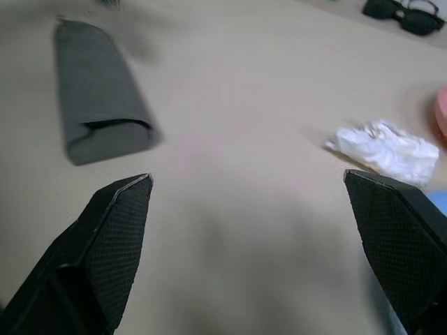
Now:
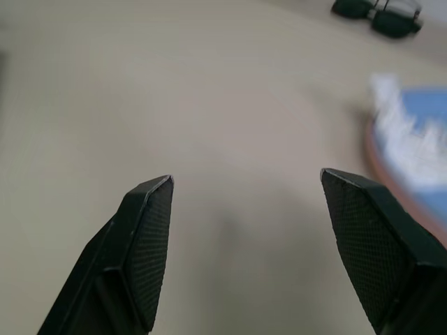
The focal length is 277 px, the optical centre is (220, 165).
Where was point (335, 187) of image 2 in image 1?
on the gripper
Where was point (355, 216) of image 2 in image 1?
on the gripper
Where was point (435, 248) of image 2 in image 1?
on the gripper
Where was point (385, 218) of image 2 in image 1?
on the gripper
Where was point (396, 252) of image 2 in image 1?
on the gripper
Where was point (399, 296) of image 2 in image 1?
on the gripper
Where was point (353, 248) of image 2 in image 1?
on the gripper
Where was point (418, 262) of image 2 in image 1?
on the gripper
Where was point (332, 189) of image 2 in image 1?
on the gripper
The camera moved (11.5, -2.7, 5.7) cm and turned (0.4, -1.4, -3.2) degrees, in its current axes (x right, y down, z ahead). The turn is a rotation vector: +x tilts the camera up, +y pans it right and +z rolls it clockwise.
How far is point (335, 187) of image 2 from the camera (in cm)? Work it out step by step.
In image 1: it moves with the camera, so can't triangulate
Estimated depth ≈ 9.1 cm
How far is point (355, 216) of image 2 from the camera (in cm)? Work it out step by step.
In image 1: it moves with the camera, so can't triangulate
Estimated depth ≈ 7.6 cm
